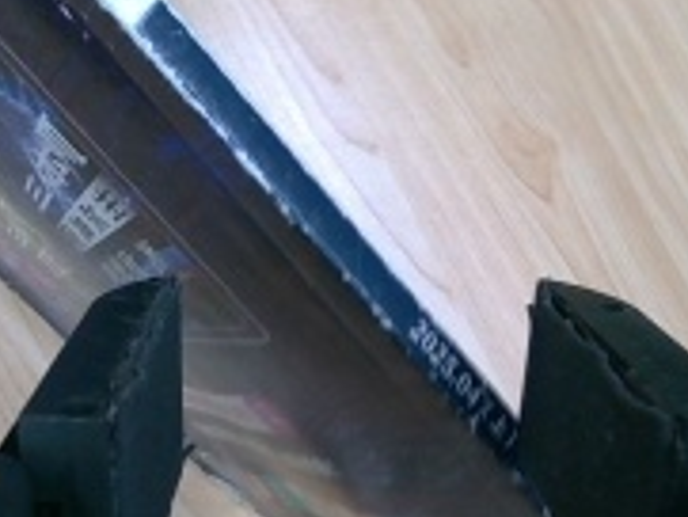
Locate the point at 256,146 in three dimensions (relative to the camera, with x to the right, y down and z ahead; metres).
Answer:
(-0.012, -0.015, 0.110)

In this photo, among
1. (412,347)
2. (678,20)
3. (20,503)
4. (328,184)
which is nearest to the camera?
(20,503)

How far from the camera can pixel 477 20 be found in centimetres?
37.5

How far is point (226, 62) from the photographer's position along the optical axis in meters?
0.333

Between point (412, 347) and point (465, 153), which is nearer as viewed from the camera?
point (412, 347)

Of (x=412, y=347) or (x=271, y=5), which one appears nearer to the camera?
(x=412, y=347)

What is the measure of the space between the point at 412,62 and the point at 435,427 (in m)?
0.260

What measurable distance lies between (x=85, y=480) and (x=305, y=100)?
28.2cm

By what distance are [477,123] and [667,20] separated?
120 millimetres

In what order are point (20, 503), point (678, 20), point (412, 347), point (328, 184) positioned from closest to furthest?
point (20, 503)
point (412, 347)
point (328, 184)
point (678, 20)

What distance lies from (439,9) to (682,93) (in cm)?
12.0

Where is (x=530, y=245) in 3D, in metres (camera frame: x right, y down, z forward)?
(0.076, -0.005, 0.346)

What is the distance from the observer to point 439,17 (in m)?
0.370

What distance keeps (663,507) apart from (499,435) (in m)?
0.036

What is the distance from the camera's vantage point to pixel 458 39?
0.369 meters

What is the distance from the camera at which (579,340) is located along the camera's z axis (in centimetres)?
9.0

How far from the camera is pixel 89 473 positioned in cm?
6.8

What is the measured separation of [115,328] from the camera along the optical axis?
0.086 meters

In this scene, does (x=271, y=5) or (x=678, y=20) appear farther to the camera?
(x=678, y=20)

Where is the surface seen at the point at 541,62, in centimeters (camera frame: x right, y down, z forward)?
(8.6, -8.5, 37.8)

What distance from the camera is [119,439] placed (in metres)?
0.070

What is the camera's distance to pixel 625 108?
15.05 inches
